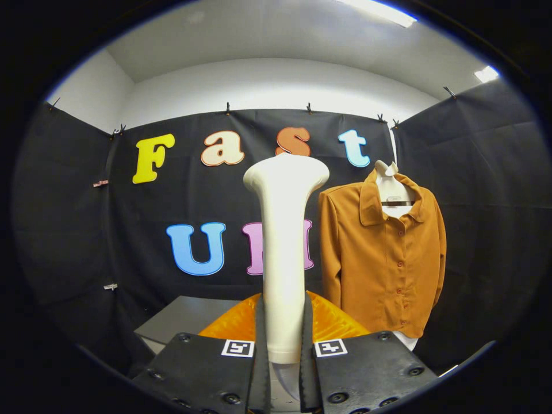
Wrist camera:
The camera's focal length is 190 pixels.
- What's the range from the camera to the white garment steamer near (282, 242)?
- 12.8 cm
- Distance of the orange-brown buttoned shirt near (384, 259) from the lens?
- 41.6 cm
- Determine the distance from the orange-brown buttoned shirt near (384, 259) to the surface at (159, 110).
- 155.3 cm
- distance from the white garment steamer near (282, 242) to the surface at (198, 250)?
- 89.0 cm
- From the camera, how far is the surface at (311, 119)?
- 107.1 cm
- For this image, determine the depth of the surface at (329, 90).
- 114.8 cm
